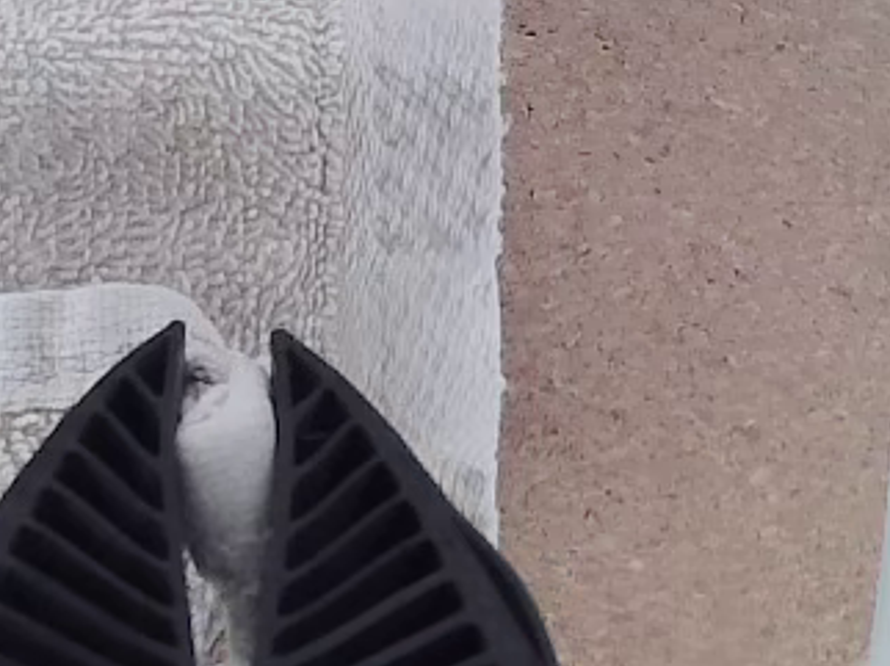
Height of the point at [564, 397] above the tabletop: 0.000 m.
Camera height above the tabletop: 0.184 m.
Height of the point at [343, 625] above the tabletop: 0.067 m.
